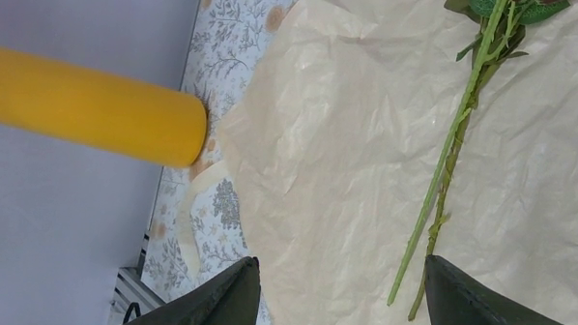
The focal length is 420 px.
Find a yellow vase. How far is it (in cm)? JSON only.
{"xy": [59, 100], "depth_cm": 54.9}
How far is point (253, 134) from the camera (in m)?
0.551
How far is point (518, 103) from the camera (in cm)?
32.9
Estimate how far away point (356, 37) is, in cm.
45.4
